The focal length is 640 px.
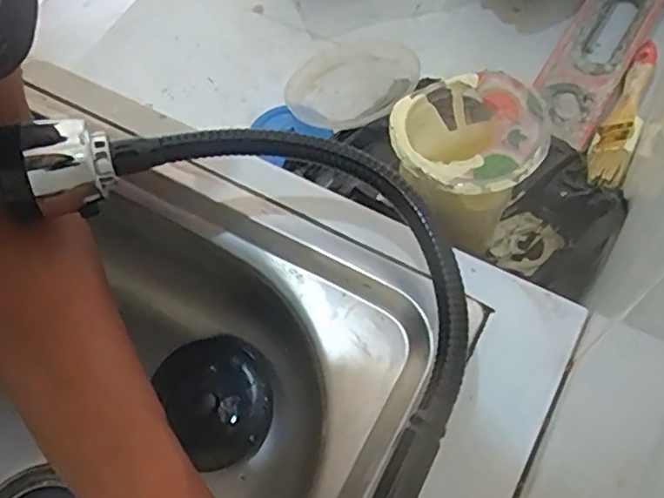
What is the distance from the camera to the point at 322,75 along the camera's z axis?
1.949ft

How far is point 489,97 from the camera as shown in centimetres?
41.0

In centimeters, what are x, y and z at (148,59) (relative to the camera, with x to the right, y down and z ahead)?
(-17.9, -18.5, 62.5)

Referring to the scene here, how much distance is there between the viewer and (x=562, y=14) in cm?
59.1

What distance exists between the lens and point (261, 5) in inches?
25.52

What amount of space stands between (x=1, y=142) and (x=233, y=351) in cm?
21.9

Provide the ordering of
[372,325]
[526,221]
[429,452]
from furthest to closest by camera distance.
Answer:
1. [526,221]
2. [372,325]
3. [429,452]

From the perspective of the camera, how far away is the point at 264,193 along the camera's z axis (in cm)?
39.5

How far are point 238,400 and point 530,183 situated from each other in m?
0.28

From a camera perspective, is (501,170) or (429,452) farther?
(501,170)

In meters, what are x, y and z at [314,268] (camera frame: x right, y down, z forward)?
(-0.010, 0.011, 0.375)

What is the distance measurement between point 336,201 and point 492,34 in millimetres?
330

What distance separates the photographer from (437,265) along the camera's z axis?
31.6cm

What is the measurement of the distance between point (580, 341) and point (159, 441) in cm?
22.3

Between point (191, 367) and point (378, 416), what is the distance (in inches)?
7.31

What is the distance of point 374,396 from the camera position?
1.119ft

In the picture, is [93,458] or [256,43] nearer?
[93,458]

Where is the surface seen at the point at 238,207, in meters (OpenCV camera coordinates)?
(-0.057, -0.025, 0.390)

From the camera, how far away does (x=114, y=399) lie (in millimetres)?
301

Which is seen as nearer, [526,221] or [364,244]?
[364,244]

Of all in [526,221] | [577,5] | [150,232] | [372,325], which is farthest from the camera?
[577,5]

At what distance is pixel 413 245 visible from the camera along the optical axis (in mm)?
375

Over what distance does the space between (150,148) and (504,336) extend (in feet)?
0.71
